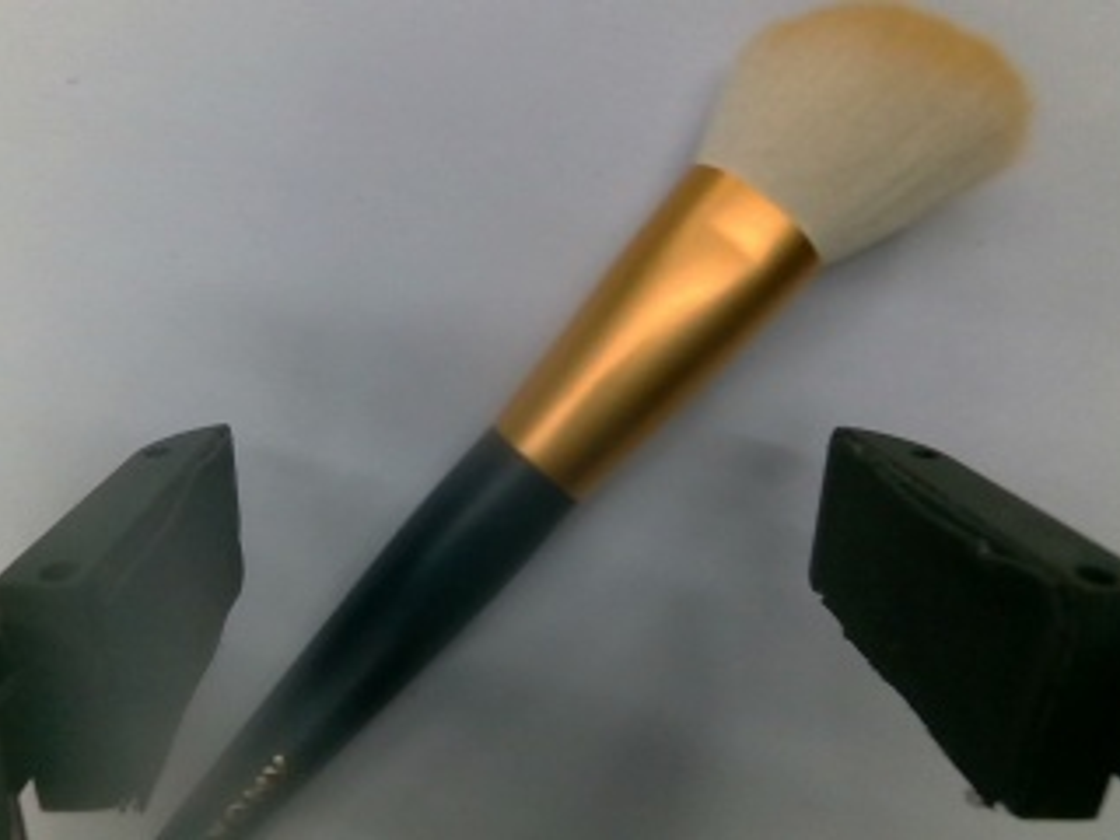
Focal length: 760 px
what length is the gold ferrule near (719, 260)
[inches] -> 1.8 inches
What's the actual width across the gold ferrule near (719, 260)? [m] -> 0.019 metres
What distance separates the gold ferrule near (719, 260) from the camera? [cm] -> 9.9 centimetres
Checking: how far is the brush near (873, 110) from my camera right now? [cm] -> 9.3 centimetres
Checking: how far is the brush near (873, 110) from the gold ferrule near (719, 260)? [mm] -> 25 millimetres
